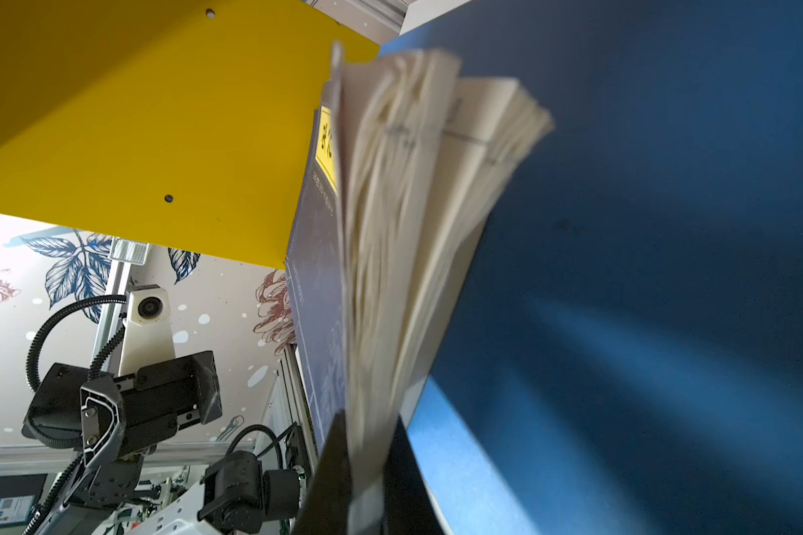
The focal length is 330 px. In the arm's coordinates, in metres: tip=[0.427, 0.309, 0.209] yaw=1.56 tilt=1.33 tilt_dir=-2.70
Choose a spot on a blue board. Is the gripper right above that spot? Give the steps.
Blue board: at (639, 364)
Going straight down, the gripper lands at: (487, 432)
Gap right in the picture ~ 0.053 m
Gap up in the picture ~ 0.010 m
Picture right, in the arm's axes = (cos(yaw), sin(yaw)) = (cos(1.56), sin(1.56)) = (0.011, 1.000)
Picture up, in the arm's axes = (-sin(yaw), cos(yaw)) = (-1.000, 0.011)
Move = gap right * picture right + gap up * picture up = 0.053 * (0.011, 1.000) + 0.010 * (-1.000, 0.011) = (-0.009, 0.053) m
Target = tip + move = (0.427, 0.309) + (-0.009, 0.053) = (0.418, 0.362) m
Length of the move = sqrt((-0.009)**2 + 0.053**2) = 0.054 m
Lined up (within 0.02 m)? 0.054 >= 0.02, so no
